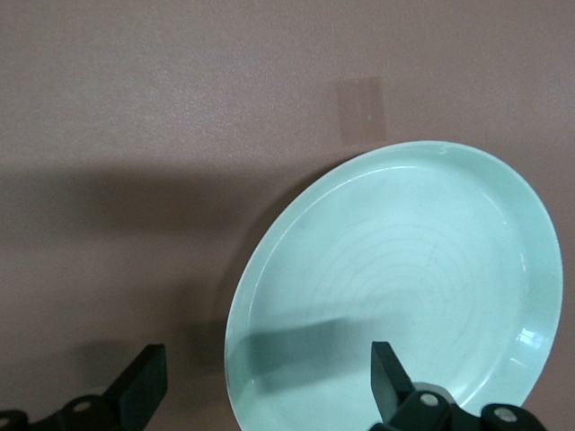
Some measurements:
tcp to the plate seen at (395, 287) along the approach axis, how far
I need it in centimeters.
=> about 1.7 centimeters
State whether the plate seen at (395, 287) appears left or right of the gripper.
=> right
